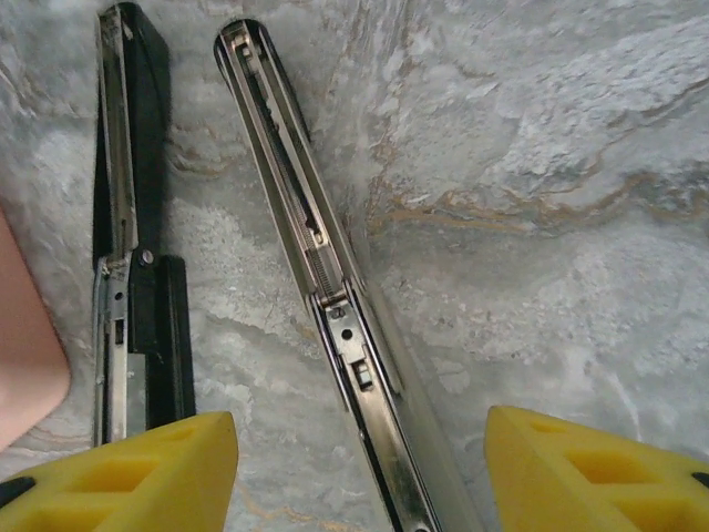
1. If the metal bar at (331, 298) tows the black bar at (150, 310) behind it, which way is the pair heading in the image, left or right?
right
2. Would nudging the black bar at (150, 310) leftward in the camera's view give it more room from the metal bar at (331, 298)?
yes
